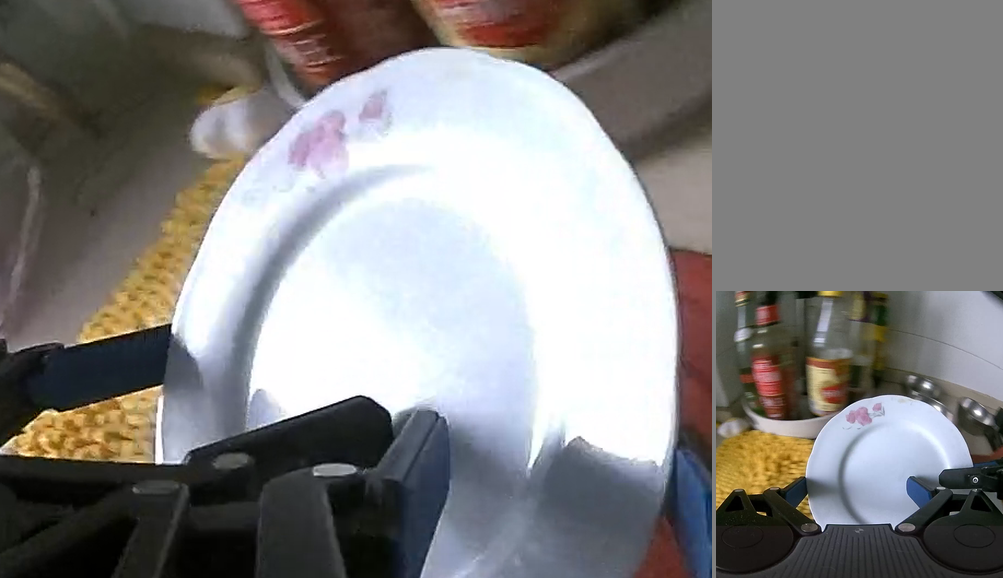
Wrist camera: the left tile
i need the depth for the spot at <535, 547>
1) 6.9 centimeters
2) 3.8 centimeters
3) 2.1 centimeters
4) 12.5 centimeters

4

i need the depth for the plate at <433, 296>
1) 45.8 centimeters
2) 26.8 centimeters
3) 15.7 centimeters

3

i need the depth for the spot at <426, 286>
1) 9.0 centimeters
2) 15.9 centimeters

2

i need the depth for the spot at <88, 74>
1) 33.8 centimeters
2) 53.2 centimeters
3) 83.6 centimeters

2

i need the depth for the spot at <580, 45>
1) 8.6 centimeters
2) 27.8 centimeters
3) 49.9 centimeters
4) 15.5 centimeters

2

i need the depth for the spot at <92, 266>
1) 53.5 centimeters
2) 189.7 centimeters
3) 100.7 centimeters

1

